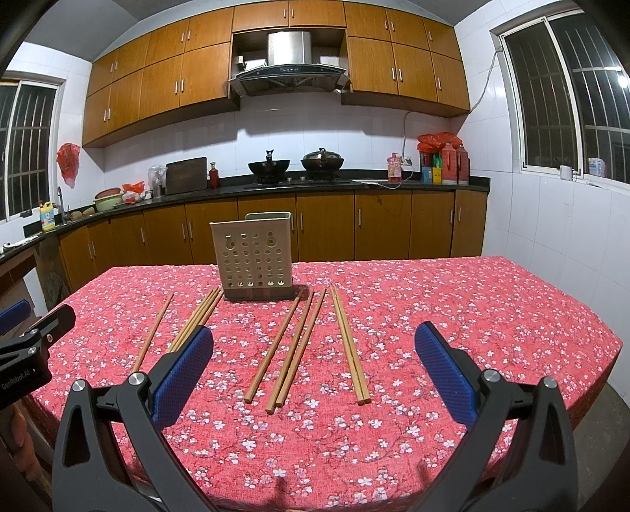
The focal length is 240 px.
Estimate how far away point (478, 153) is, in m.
1.600
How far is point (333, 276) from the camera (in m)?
0.510
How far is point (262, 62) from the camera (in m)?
1.616
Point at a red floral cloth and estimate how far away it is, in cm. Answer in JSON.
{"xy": [325, 450], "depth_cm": 15.8}
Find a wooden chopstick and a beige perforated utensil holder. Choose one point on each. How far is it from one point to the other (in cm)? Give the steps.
Wooden chopstick: pixel (263, 367), depth ≈ 25.5 cm
Beige perforated utensil holder: pixel (252, 249), depth ≈ 38.7 cm
Difference in the image plane ≈ 14.4 cm
Depth difference = 38.7 - 25.5 = 13.2 cm
Straight-line distance = sqrt(difference in the image plane^2 + depth difference^2) = sqrt(14.4^2 + 13.2^2) = 19.5 cm
